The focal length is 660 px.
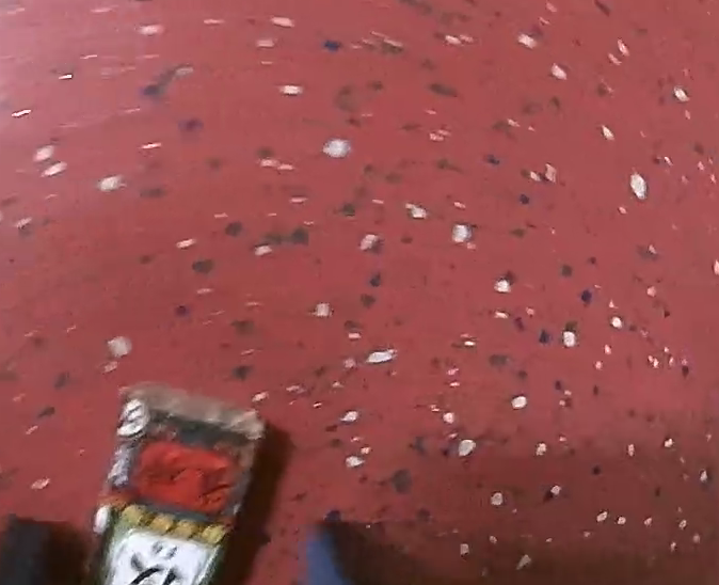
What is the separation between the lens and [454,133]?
0.128m

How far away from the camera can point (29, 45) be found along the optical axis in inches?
4.13

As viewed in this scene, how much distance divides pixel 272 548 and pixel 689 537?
0.370 feet

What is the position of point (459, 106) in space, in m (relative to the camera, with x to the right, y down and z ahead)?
(0.021, -0.037, 0.128)

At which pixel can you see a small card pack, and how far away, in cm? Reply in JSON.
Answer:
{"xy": [171, 534], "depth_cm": 10.5}

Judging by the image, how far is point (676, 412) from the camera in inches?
5.80

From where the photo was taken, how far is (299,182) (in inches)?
4.70

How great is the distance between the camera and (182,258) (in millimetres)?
114

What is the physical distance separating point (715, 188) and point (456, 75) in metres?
0.076

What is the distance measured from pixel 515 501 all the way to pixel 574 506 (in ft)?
0.055

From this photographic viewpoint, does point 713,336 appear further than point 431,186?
Yes

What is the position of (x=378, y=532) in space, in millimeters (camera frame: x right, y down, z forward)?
(5, 47, 127)

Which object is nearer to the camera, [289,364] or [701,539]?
[289,364]

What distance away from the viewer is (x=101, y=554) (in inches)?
4.03

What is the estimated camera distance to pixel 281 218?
119mm

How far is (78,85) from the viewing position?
108mm

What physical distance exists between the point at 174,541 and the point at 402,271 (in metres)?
0.065
